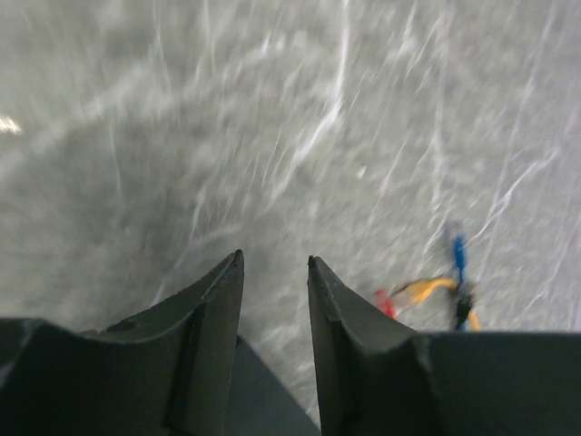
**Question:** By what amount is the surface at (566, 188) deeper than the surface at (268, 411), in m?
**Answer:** Close to 0.300 m.

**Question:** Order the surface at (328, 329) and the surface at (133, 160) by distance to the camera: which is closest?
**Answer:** That's the surface at (328, 329).

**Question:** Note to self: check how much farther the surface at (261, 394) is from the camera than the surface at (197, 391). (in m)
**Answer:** Depth difference is 0.103 m.

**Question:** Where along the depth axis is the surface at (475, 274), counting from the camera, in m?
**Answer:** It's roughly 0.351 m from the lens.

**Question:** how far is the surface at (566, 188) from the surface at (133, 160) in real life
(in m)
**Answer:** About 0.563 m apart.

